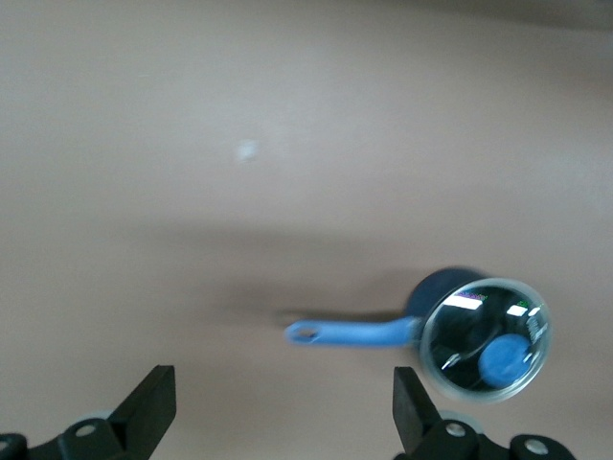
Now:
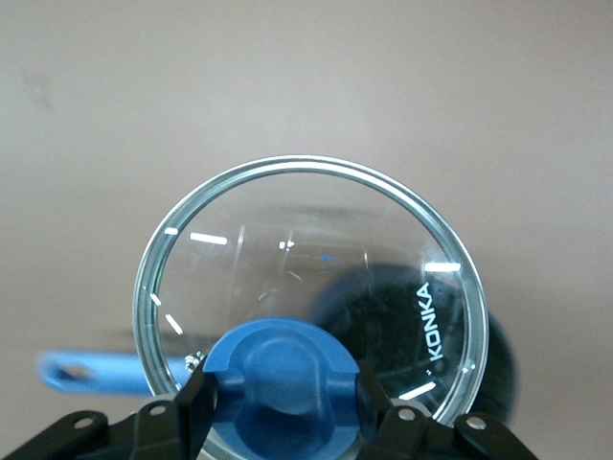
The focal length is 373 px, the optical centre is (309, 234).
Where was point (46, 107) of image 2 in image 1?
[246, 162]
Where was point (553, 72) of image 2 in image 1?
[560, 154]
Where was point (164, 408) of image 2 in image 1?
on the gripper
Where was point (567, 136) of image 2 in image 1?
[565, 193]
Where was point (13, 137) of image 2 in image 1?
[221, 181]
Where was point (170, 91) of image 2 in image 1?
[330, 155]
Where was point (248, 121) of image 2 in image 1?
[379, 176]
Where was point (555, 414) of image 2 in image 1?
[548, 360]
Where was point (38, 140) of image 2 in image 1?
[238, 183]
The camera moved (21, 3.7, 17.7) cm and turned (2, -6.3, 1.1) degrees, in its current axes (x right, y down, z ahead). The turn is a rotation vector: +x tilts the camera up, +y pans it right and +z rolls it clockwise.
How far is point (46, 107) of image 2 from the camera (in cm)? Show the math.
Same point in image 1: (246, 162)
Lens distortion: small
With the camera's turn undone = (246, 162) rotated by (-2, 6.3, -1.1) degrees = (287, 177)
Disparity in x = 287 - 46 = 241 px
Pixels from centre = 287 - 309 = -22 px
Depth = (focal length * move right - pixels from centre * move ahead) / disparity = (373 * 21 - (-22) * 17.7) / 241 = (7833 - (-389.4)) / 241 = 8222.4 / 241 = 34.1 cm
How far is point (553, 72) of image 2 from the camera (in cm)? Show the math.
Same point in image 1: (560, 154)
Lens distortion: small
With the camera's turn undone = (560, 154) rotated by (-2, 6.3, -1.1) degrees = (621, 156)
Disparity in y = 156 - 72 = 84 px
Pixels from centre = 156 - 234 = -78 px
Depth = (focal length * move down - pixels from centre * move ahead) / disparity = (373 * 3.7 - (-78) * 17.7) / 84 = (1380.1 - (-1380.6)) / 84 = 2760.7 / 84 = 32.9 cm
